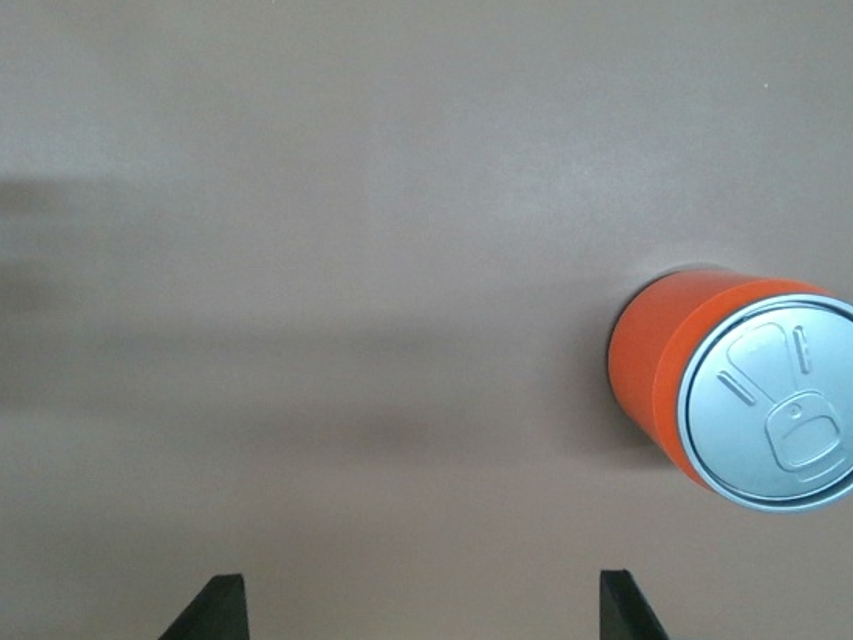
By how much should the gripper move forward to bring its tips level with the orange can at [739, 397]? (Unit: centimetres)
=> 27.2 cm
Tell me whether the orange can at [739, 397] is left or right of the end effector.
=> right
